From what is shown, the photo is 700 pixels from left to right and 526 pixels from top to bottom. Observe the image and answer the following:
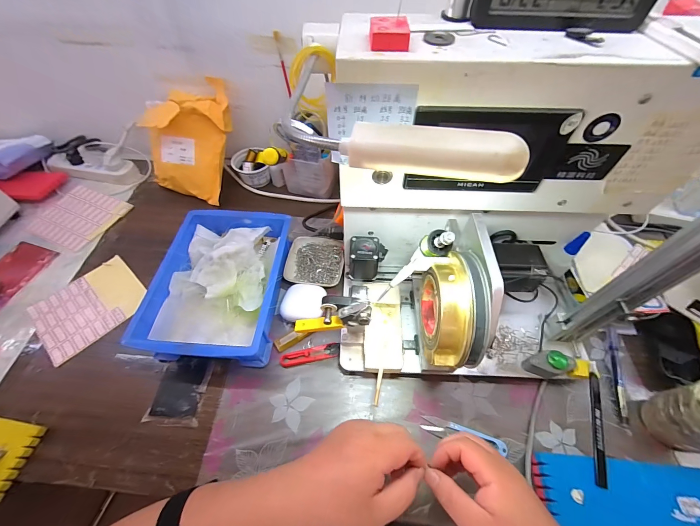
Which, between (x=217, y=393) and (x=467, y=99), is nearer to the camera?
(x=467, y=99)

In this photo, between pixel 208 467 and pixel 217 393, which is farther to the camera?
pixel 217 393

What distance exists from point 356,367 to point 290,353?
10.2 cm

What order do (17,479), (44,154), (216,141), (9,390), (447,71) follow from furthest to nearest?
(44,154) → (216,141) → (9,390) → (17,479) → (447,71)

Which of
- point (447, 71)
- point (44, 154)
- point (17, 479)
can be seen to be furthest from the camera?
point (44, 154)

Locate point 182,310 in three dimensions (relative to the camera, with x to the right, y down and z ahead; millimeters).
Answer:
(-264, 75, 467)

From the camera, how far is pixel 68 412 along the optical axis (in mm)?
420

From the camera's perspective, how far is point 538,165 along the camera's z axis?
11.18 inches

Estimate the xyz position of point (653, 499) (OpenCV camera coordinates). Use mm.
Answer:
(336, 261, 326)

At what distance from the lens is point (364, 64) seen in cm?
22.0

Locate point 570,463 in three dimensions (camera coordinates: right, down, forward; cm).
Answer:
(25.8, 23.3, 34.4)

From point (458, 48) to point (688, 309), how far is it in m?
0.55

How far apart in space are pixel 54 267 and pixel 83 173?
25.0cm

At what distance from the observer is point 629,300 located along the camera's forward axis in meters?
0.32

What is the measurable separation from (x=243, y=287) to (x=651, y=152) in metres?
0.50

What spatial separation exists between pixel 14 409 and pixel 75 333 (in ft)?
0.38

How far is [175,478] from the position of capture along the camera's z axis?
36.2 centimetres

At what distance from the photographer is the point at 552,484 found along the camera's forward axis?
33.6 cm

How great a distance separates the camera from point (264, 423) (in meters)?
0.39

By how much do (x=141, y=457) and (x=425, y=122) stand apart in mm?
513

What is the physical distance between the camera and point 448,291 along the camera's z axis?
11.20 inches

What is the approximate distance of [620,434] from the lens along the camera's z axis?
0.39 meters

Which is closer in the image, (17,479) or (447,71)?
(447,71)
